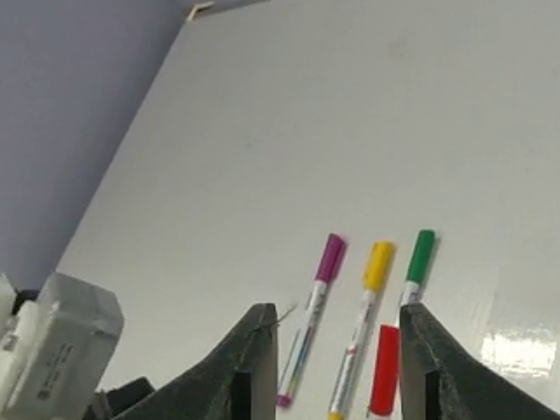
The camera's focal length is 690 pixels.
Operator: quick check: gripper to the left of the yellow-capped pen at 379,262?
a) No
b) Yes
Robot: b
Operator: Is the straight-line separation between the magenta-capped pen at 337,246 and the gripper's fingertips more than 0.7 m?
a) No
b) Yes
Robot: a
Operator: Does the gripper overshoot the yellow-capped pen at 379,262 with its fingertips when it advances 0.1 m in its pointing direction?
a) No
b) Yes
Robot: a
